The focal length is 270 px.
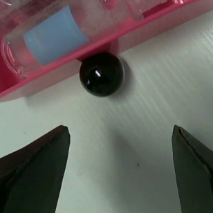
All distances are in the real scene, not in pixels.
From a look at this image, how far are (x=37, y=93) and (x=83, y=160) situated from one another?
0.070 m

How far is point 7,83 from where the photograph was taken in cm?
21.5

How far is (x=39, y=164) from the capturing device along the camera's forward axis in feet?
0.348

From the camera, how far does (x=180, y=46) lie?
0.179 metres

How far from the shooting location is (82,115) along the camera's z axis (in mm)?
221

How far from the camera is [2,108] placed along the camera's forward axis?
0.261 m

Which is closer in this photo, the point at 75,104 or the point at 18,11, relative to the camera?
the point at 18,11

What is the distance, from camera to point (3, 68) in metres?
0.216

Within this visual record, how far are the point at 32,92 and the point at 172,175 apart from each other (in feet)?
0.440

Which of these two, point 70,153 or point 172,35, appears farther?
point 70,153

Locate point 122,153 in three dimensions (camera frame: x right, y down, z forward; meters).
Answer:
(0.013, 0.036, 0.209)

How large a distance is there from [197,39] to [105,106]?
3.30 inches

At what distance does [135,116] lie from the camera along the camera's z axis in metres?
0.200

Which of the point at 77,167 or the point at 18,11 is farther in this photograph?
the point at 77,167

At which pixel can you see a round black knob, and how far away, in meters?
(102, 75), 0.170 meters

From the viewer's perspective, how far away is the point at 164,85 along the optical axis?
18.7 centimetres

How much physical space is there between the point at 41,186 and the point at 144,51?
12.0 centimetres

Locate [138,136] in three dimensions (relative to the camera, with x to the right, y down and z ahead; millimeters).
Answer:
(24, 22, 201)
